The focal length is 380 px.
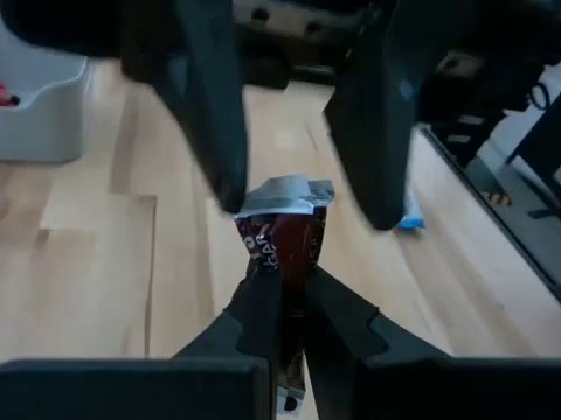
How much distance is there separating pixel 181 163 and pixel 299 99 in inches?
9.25

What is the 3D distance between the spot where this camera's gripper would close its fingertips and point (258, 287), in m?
0.03

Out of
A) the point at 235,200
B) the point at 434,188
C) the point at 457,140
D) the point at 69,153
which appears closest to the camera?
the point at 235,200

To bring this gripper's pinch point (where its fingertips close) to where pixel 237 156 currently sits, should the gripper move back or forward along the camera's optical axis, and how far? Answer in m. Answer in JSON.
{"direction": "back", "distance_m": 0.022}

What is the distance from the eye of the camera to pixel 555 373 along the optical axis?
3.6 centimetres

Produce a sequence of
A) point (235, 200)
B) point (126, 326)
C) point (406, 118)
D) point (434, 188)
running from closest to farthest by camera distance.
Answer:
point (235, 200), point (406, 118), point (126, 326), point (434, 188)

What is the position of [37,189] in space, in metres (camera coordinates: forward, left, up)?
(0.302, 0.203, 0.017)

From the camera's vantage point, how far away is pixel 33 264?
253mm

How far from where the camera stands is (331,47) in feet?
0.47

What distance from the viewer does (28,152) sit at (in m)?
0.31

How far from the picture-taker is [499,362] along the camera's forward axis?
37 mm

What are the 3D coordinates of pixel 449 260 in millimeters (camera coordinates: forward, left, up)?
(367, -158, -48)

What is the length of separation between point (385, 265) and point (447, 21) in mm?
249

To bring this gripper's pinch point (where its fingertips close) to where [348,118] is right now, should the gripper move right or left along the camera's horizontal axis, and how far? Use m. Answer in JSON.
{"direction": "right", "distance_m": 0.020}

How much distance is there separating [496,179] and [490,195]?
0.714ft

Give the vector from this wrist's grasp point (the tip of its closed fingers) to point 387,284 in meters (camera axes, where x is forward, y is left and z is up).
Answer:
(0.214, -0.087, -0.042)

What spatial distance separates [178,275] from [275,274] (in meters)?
0.20

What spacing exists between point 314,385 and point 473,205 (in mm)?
424

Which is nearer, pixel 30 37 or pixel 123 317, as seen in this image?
pixel 30 37

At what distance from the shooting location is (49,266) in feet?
0.84

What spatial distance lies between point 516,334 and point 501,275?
2.54 inches

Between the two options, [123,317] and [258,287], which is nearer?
[258,287]

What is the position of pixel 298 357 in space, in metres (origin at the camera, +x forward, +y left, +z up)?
(0.093, -0.004, -0.036)

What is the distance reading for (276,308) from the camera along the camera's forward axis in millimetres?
76

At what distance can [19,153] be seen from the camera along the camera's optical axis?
310 millimetres

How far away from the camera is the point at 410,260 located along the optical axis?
35.3 cm

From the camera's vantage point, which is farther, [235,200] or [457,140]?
[457,140]
